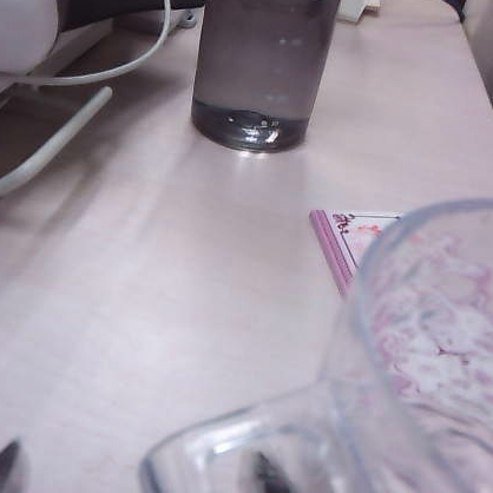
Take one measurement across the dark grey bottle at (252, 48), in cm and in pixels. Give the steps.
Actual span: about 6.7 cm
Endpoints: (200, 39), (324, 62)
Span in pixels = sqrt((324 - 200)^2 + (62 - 39)^2) = 126 px
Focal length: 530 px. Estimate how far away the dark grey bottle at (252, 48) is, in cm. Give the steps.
Depth = focal length * actual span / span in pixels = 530 * 6.7 / 126 = 28.2 cm
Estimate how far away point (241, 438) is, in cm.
16.1
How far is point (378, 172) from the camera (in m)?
0.297
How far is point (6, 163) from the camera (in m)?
0.261
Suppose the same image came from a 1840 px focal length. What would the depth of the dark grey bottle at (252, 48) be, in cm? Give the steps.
Depth = focal length * actual span / span in pixels = 1840 * 6.7 / 126 = 97.8 cm
